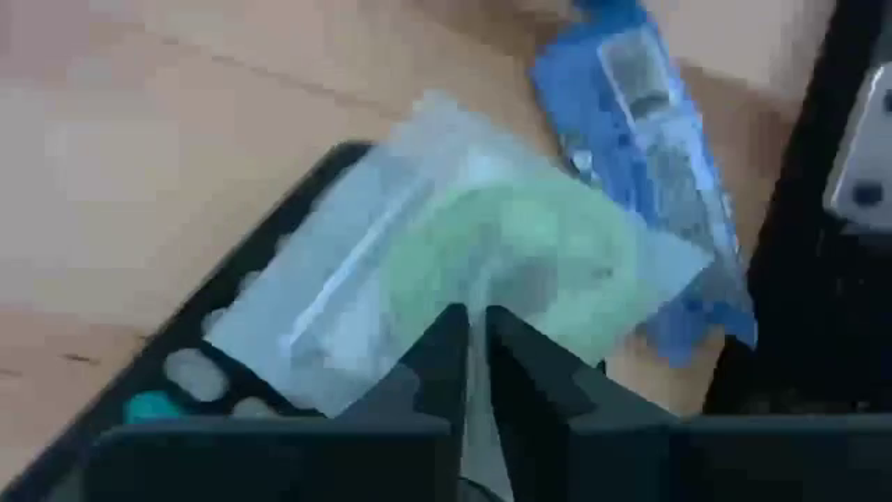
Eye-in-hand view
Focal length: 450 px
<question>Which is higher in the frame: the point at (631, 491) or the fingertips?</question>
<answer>In the frame, the fingertips appear higher than the point at (631, 491).</answer>
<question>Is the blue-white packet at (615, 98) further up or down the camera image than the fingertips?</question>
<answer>The blue-white packet at (615, 98) is further up in the camera image.</answer>
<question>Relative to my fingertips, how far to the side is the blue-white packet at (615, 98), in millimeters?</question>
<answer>Maybe 47 mm right.</answer>
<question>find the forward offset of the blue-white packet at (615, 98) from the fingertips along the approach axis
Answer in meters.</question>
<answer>Around 0.066 m to go.</answer>
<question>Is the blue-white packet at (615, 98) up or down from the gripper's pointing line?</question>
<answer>Move the gripper up.</answer>
